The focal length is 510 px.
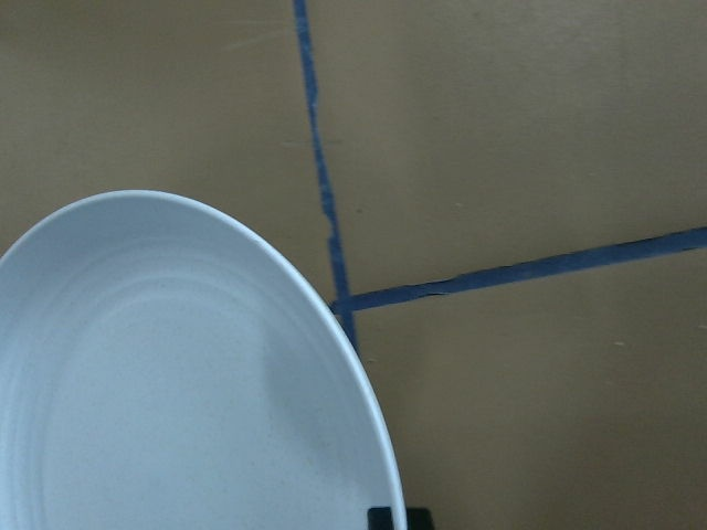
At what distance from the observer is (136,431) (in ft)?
0.667

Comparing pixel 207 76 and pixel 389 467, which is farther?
pixel 207 76

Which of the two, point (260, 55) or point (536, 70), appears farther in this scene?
point (260, 55)

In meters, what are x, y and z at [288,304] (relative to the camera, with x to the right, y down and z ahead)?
(-0.023, 0.014, 0.178)

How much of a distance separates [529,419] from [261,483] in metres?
0.161

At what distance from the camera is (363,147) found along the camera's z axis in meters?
0.333

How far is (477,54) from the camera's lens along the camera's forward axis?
0.306 metres

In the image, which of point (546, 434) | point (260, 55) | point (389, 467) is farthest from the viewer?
point (260, 55)

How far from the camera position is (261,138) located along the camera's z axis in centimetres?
36.7

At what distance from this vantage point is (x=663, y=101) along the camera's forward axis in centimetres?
26.4

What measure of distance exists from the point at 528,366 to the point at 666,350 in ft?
0.220

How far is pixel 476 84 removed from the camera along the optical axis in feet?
1.002

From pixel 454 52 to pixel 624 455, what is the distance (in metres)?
0.245

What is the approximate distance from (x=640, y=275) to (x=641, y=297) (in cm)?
1.1

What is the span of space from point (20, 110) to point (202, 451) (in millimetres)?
448

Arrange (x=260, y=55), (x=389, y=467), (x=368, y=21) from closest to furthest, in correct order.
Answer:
(x=389, y=467), (x=368, y=21), (x=260, y=55)

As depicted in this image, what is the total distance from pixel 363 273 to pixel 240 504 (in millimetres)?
170

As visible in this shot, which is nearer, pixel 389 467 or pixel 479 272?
pixel 389 467

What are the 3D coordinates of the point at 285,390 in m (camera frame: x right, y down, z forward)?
(-0.025, 0.045, 0.183)

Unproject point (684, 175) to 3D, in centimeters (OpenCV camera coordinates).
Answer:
(16.7, -4.5, 25.8)

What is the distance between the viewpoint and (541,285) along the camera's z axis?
283 millimetres

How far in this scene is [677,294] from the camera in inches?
10.06

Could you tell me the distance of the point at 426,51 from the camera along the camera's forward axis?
320 millimetres
